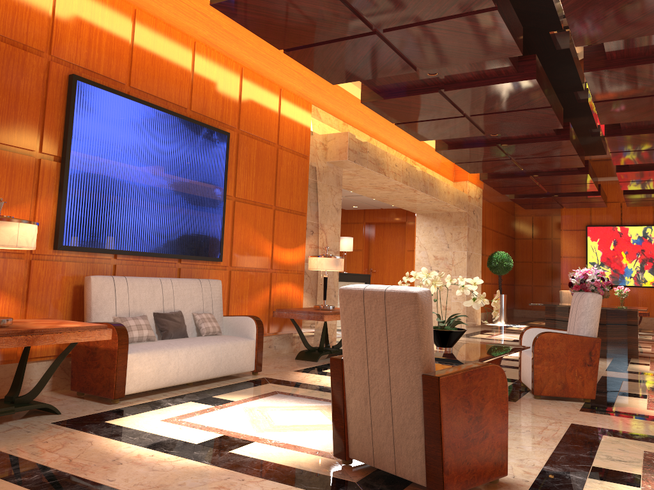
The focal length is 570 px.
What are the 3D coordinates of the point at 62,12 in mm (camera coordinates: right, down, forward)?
(-2167, -1724, 4643)

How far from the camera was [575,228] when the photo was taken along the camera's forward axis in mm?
16678

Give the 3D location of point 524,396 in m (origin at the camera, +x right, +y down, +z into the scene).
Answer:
(1.79, 1.58, 5.14)

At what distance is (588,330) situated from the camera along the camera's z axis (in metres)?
5.07

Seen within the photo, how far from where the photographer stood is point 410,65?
6.04 meters

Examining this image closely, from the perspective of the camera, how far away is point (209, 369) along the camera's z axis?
16.4ft

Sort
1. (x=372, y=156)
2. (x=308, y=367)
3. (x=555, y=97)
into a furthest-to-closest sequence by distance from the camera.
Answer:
1. (x=372, y=156)
2. (x=555, y=97)
3. (x=308, y=367)

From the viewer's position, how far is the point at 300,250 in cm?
771

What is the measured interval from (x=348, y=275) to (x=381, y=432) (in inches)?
372

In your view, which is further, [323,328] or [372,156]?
[372,156]

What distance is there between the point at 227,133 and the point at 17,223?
3143 millimetres

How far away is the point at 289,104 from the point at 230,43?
128 cm

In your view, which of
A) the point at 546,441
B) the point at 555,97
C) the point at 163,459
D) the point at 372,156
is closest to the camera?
the point at 163,459

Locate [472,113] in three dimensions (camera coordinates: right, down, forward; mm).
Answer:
(1945, -1462, 7576)

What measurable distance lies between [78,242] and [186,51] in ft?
7.73

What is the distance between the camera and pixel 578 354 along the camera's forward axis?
16.3ft

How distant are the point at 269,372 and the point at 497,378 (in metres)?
3.46

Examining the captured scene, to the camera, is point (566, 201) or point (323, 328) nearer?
point (323, 328)

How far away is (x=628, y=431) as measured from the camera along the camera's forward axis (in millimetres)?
4003

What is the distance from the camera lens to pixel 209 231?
6.05 m

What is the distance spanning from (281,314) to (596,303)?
3455 millimetres

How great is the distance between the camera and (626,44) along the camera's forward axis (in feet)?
18.0

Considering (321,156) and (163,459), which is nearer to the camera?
(163,459)
